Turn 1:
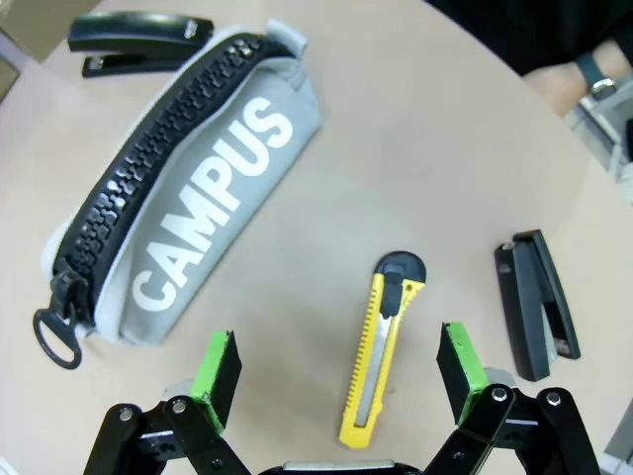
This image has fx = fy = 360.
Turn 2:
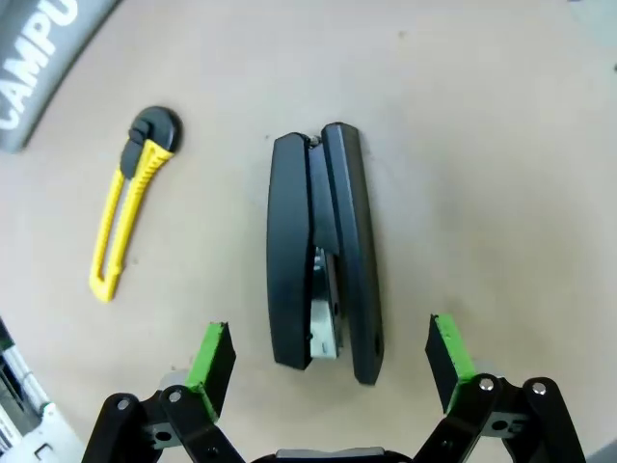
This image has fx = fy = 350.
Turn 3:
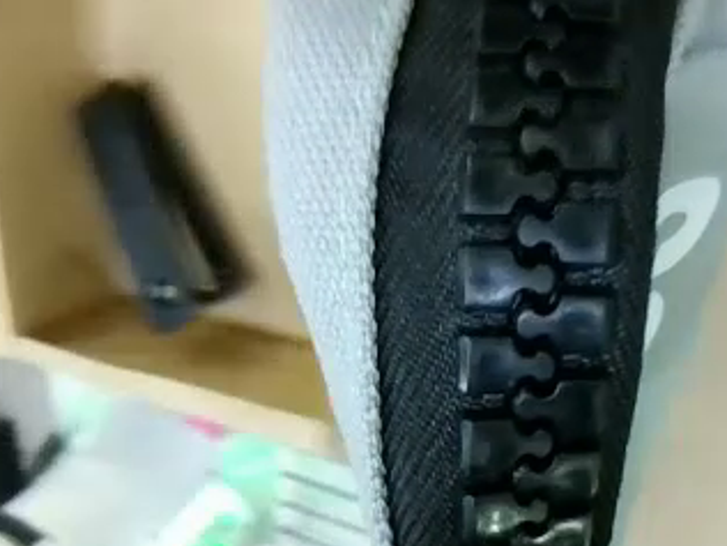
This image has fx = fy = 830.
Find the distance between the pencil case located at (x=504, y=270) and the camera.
approx. 0.08 m
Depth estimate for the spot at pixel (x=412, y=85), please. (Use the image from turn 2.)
approx. 0.15 m
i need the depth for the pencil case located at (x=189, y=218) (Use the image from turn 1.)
approx. 0.21 m
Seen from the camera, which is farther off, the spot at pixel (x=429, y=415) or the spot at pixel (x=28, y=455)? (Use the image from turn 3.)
the spot at pixel (x=28, y=455)
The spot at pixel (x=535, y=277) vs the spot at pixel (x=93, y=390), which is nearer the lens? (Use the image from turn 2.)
the spot at pixel (x=535, y=277)
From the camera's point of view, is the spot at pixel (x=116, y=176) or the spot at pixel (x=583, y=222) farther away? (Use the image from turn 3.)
the spot at pixel (x=116, y=176)
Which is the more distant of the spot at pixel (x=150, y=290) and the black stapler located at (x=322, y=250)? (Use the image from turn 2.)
the spot at pixel (x=150, y=290)
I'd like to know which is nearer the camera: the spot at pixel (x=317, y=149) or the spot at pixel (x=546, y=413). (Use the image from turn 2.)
the spot at pixel (x=546, y=413)
